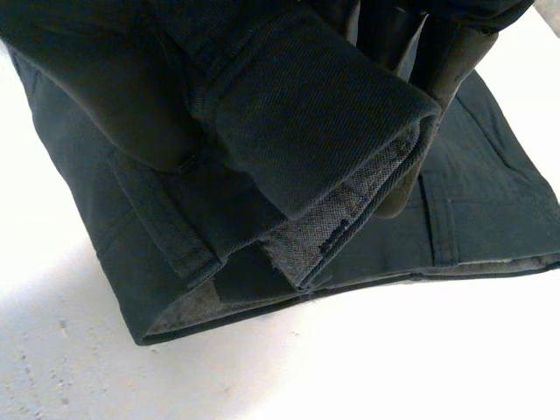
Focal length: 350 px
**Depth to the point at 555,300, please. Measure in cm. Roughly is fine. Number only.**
27

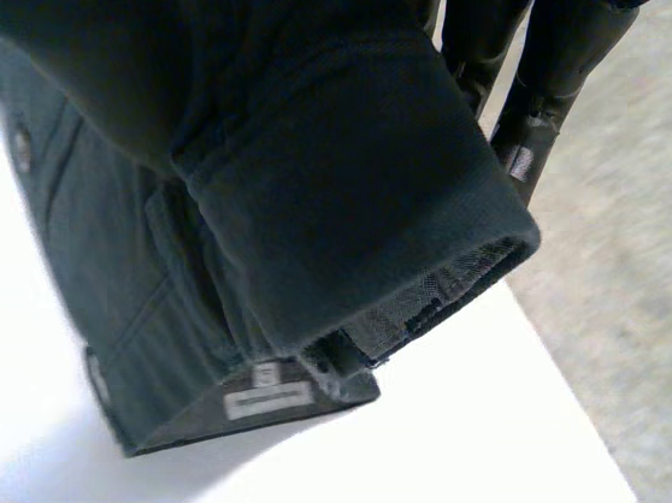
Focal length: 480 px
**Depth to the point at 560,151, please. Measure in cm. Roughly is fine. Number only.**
64

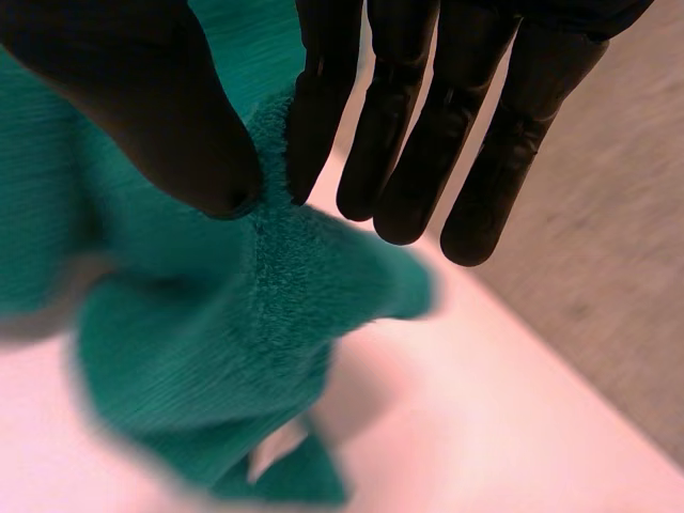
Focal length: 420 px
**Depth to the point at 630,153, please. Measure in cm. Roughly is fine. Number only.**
54

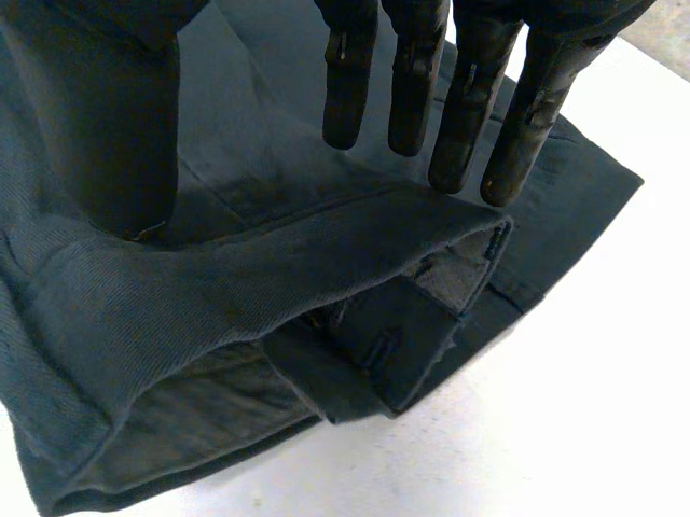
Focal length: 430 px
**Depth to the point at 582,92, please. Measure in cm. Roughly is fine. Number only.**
41

